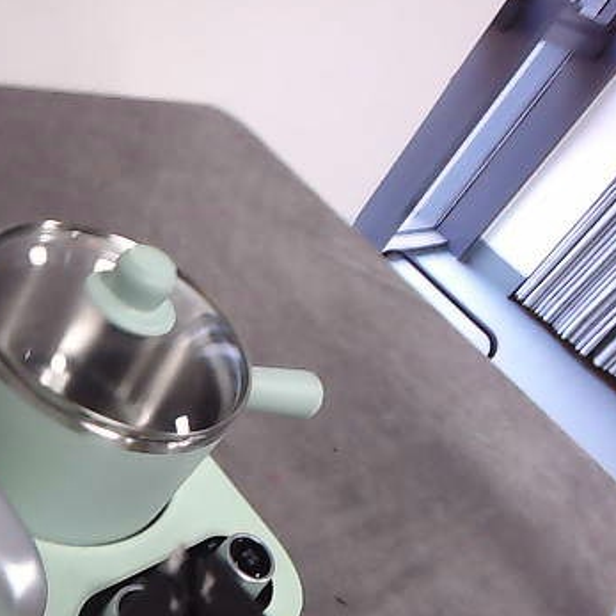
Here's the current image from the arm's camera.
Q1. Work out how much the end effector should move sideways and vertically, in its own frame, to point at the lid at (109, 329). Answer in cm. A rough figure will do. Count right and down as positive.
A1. (-4, 4)

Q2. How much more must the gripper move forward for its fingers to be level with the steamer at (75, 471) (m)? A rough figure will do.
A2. 0.23

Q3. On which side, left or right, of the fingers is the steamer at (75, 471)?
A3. left

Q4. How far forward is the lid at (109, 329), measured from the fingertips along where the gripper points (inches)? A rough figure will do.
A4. 11

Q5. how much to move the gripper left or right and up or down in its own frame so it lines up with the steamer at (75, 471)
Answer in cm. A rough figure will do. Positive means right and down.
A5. (-5, 10)

